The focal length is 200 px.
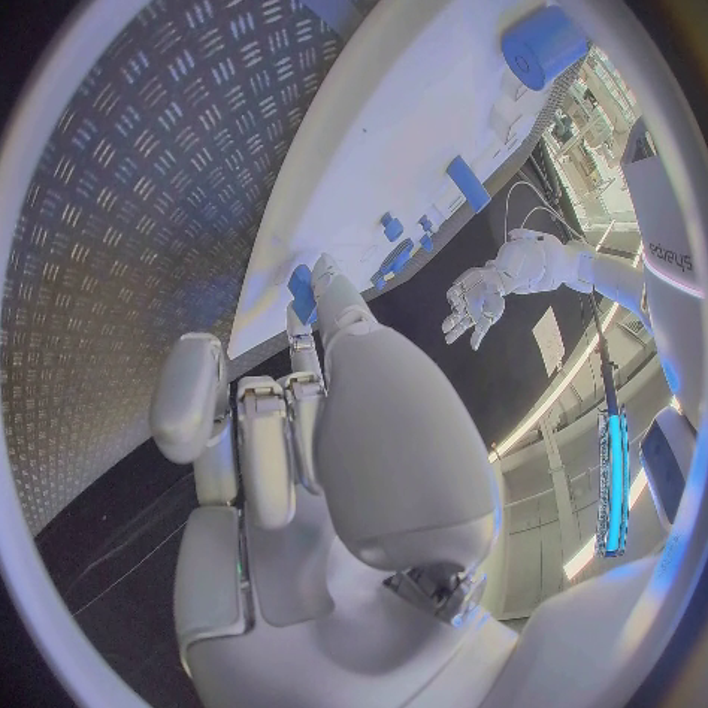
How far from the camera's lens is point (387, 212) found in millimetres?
126

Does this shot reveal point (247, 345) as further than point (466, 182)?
Yes

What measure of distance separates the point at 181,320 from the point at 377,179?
119 mm

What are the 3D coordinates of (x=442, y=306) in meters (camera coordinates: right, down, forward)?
(0.466, -0.197, 0.987)

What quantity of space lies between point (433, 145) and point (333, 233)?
0.07 m

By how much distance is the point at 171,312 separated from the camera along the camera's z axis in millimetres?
74

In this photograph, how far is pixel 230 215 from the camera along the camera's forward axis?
66 mm

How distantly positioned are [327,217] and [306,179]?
0.03 metres

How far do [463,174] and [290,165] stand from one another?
129mm

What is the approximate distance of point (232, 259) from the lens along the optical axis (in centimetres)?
8.6

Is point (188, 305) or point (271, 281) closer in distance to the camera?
point (188, 305)

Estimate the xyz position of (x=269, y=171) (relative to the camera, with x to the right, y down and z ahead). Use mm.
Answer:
(-33, -58, 63)

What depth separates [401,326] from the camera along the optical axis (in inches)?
41.43

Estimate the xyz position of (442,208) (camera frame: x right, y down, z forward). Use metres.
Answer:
(0.124, -0.162, 0.238)

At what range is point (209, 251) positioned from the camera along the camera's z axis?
71mm

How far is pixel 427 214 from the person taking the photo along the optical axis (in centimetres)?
23.7

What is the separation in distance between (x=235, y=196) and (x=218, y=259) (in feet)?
0.09

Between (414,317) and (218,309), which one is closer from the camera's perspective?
(218,309)

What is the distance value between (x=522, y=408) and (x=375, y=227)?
1.38m

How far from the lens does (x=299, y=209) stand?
7.5 centimetres

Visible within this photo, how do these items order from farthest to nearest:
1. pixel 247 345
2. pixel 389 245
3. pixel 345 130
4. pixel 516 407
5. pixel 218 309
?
1. pixel 516 407
2. pixel 389 245
3. pixel 247 345
4. pixel 218 309
5. pixel 345 130

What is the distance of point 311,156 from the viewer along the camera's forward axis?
60 millimetres

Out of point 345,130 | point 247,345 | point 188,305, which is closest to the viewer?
point 345,130
